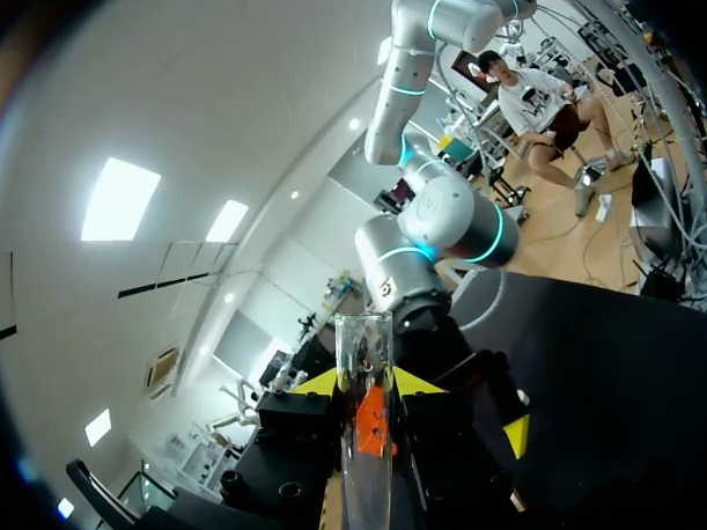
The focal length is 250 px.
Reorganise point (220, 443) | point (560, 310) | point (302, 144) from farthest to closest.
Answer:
point (302, 144) > point (220, 443) > point (560, 310)

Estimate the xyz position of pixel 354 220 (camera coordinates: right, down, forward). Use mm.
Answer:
(23, -957, 5234)

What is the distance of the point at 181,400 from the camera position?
3.63 meters

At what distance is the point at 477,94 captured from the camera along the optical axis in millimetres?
4596

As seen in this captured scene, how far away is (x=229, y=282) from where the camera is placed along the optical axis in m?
3.97

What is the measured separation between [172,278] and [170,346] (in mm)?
1555

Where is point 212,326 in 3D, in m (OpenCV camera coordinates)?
(-2.870, 1.208, 4.278)

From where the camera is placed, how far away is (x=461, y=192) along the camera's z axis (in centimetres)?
27.1

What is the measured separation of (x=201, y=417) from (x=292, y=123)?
5.51m

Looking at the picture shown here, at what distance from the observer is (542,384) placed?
0.25 meters

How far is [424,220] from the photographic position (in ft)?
0.99

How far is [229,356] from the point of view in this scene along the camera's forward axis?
17.621ft

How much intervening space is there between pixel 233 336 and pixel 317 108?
5.22 meters

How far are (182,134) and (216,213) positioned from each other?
1.32 metres

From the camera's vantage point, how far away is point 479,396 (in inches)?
13.66

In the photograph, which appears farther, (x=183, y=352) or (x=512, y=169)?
(x=183, y=352)

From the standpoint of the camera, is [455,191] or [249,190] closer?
[455,191]

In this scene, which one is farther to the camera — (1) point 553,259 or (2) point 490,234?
(1) point 553,259

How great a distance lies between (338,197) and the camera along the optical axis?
521.4 centimetres

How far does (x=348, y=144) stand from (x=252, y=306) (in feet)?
13.86

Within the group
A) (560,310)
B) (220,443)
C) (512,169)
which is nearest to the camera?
(560,310)

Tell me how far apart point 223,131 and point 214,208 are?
98.5cm

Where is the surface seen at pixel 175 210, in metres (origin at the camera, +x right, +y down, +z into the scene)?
(-1.655, -0.532, 1.805)
